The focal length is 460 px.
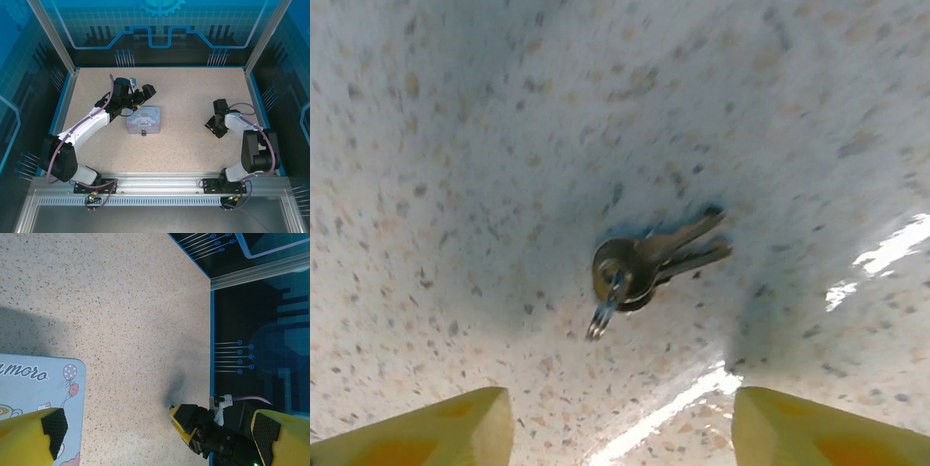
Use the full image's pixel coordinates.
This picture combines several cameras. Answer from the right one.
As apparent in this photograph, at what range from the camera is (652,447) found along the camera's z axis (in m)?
0.111

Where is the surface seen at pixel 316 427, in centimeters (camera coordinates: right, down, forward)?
(-8.6, 5.5, 12.7)

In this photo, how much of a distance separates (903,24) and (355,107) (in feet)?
0.357

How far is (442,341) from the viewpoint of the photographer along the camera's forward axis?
112 millimetres

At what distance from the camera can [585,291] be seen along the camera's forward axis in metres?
0.102

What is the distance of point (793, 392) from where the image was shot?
0.332 feet

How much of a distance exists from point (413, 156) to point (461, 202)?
0.014 metres

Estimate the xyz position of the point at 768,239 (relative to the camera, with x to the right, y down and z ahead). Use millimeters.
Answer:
(30, 1, 93)

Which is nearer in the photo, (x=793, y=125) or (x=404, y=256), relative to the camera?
(x=793, y=125)

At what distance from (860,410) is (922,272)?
33 mm

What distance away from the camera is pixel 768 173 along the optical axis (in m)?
0.089

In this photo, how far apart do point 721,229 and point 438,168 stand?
0.062 meters

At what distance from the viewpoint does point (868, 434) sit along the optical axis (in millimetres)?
70

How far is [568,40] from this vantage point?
0.088m

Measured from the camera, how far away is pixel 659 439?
110mm

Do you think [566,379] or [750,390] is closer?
[750,390]

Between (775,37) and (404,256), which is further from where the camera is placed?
(404,256)
